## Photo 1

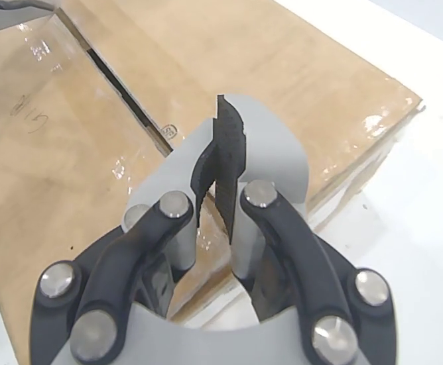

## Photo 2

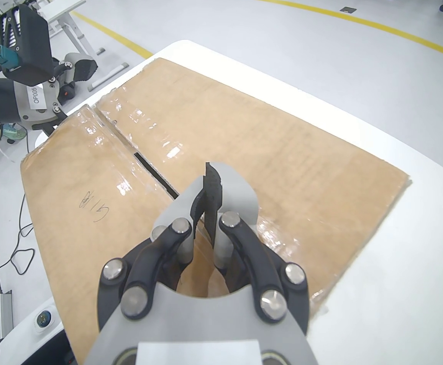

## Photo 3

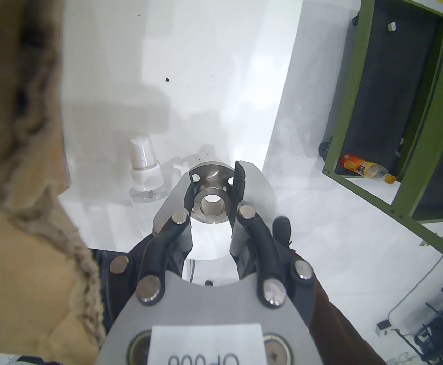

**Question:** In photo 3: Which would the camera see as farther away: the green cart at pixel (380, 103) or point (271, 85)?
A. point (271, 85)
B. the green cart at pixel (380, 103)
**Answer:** B. the green cart at pixel (380, 103)

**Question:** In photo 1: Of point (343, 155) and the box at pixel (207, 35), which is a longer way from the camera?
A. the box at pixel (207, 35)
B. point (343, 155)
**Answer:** A. the box at pixel (207, 35)

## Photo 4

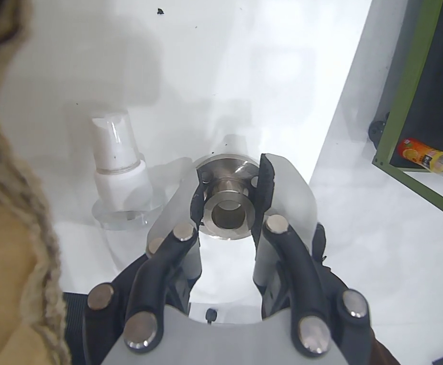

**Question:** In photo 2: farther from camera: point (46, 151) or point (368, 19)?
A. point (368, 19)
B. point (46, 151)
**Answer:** A. point (368, 19)

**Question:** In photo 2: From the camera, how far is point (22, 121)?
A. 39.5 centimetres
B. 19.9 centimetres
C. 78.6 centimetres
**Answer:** B. 19.9 centimetres

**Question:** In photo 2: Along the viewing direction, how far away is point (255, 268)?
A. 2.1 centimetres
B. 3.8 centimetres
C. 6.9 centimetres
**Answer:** C. 6.9 centimetres

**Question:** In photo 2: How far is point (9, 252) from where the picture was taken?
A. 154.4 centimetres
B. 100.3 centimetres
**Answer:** B. 100.3 centimetres

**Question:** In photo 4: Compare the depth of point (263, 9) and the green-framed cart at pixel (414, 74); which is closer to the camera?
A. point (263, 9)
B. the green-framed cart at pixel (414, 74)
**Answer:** A. point (263, 9)

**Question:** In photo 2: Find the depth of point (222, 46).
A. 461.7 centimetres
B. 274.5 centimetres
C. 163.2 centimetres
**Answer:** C. 163.2 centimetres

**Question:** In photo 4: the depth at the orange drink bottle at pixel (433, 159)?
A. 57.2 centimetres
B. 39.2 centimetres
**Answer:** A. 57.2 centimetres

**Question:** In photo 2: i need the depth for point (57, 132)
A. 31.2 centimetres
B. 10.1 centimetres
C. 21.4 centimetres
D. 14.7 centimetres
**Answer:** C. 21.4 centimetres

